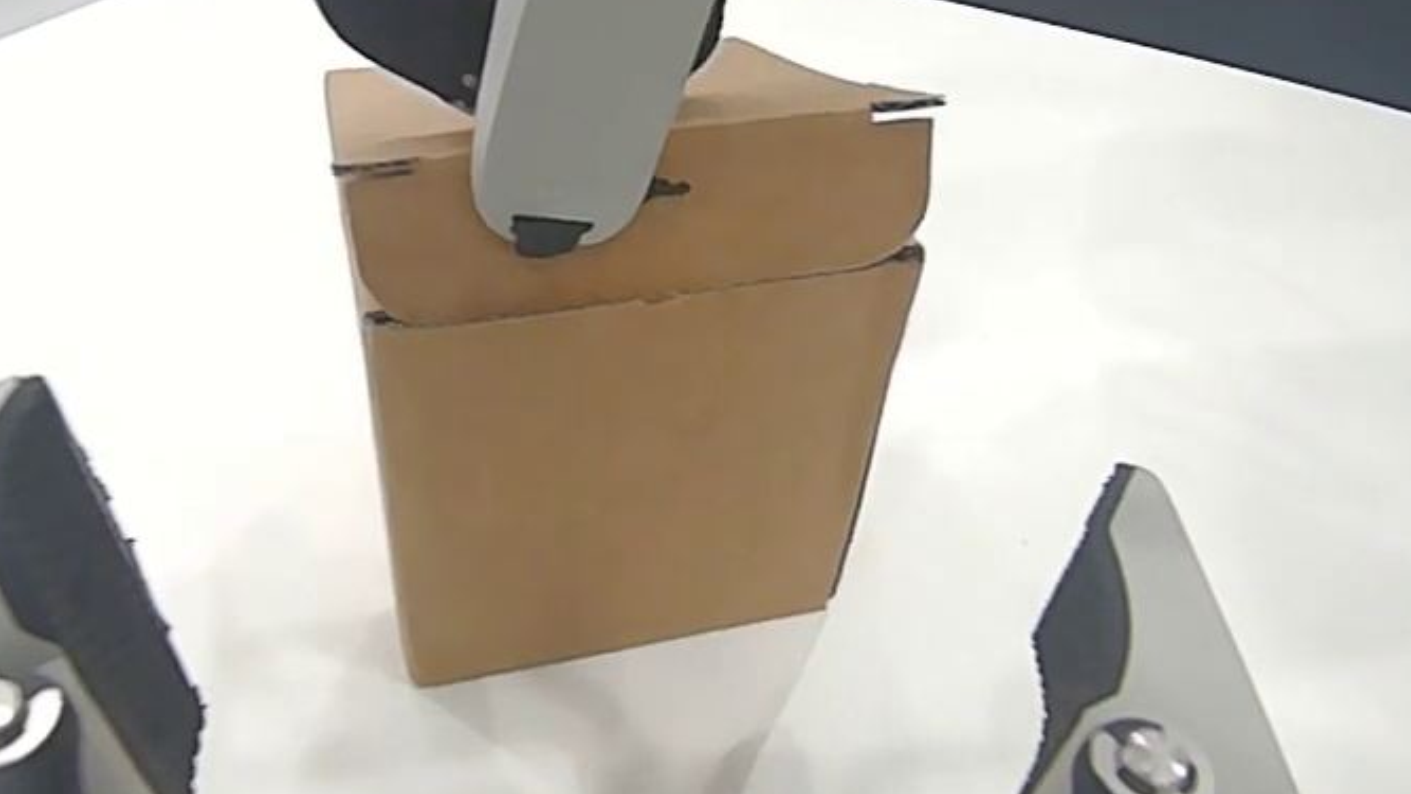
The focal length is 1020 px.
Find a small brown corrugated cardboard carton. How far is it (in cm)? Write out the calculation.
Position in the image: (627, 439)
Edges: (369, 379), (905, 317)
Apparent span = sqrt((905 - 369)^2 + (379 - 317)^2) = 540 px
Actual span: about 8.1 cm
Depth = focal length * actual span / apparent span = 1020 * 8.1 / 540 = 15.3 cm
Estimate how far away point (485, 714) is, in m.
0.181
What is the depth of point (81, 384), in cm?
24.7
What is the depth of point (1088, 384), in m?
0.253
